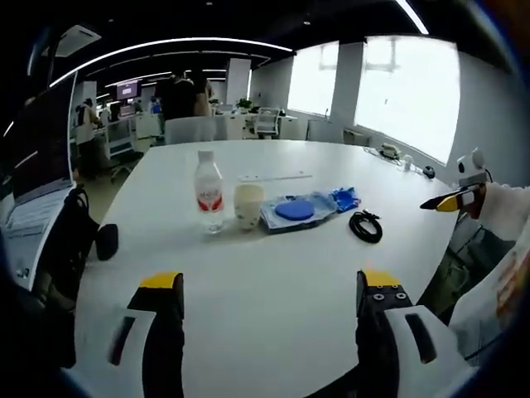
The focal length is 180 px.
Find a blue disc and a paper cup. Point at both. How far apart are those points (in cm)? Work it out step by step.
Blue disc: at (296, 211), depth ≈ 44.7 cm
Paper cup: at (249, 195), depth ≈ 36.1 cm
Gap in the image plane ≈ 11.8 cm
Depth gap = 44.7 - 36.1 = 8.6 cm
Distance = sqrt(gap in the image plane^2 + depth gap^2) = sqrt(11.8^2 + 8.6^2) = 14.6 cm
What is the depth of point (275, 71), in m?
4.624
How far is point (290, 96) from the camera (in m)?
4.208
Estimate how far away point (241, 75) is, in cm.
490.2
